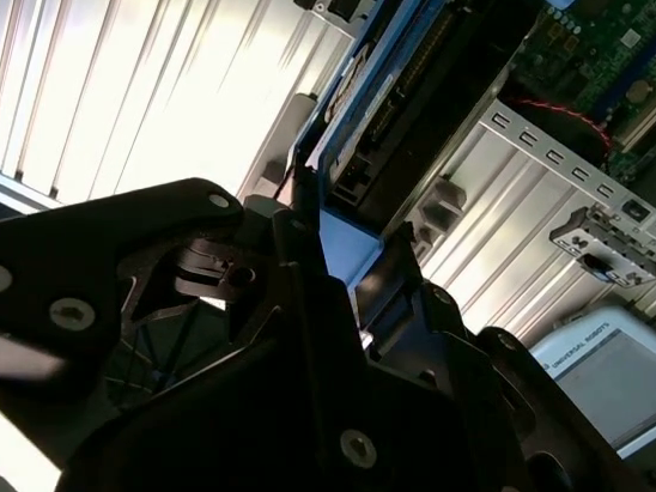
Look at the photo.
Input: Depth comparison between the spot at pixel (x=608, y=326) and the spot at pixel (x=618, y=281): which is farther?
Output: The more distant is the spot at pixel (x=608, y=326).
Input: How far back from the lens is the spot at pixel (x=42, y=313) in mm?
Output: I'd estimate 64 millimetres.
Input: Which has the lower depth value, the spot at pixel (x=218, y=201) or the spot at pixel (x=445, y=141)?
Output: The spot at pixel (x=218, y=201), it seems.
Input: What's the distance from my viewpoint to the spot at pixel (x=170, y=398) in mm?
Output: Depth: 68 millimetres.
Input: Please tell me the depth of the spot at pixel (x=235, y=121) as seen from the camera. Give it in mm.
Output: The depth is 473 millimetres.
